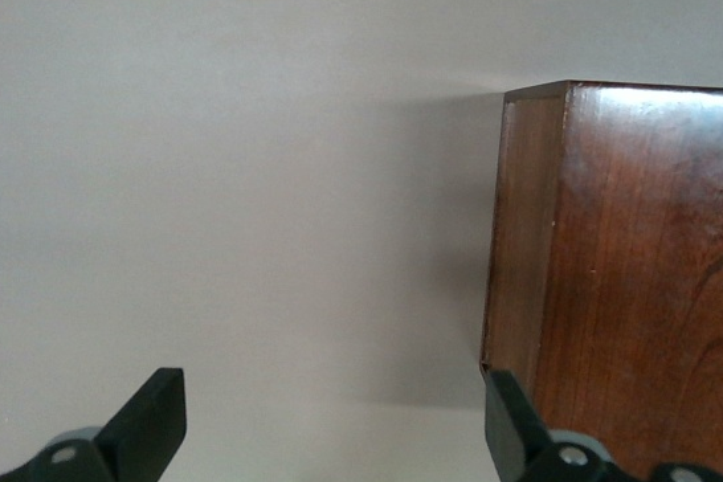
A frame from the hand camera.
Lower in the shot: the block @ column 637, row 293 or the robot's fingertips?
the robot's fingertips
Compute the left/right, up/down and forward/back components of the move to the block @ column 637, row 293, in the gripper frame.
right by 0.233 m, down by 0.035 m, forward by 0.255 m
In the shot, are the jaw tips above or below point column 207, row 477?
above
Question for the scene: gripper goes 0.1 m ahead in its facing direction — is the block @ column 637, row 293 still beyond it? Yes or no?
yes
